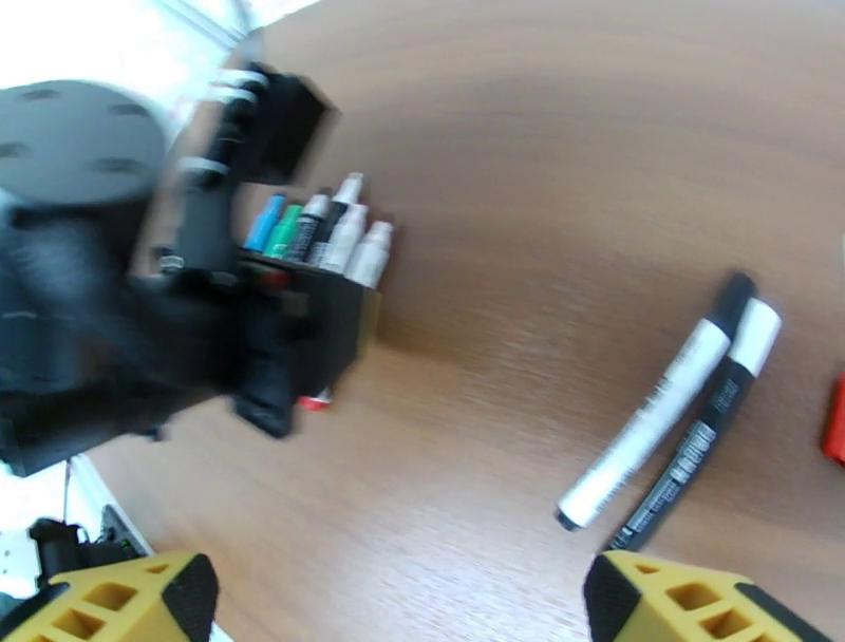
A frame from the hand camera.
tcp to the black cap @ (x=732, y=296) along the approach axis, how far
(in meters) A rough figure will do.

0.09 m

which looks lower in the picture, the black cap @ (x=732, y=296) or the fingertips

The fingertips

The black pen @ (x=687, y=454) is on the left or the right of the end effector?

Right

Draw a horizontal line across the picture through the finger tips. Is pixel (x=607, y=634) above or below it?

Below

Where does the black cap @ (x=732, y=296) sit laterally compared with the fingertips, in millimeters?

142 mm to the right

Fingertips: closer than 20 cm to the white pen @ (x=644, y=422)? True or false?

True

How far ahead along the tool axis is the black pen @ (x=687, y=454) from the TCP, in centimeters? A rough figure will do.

6 cm

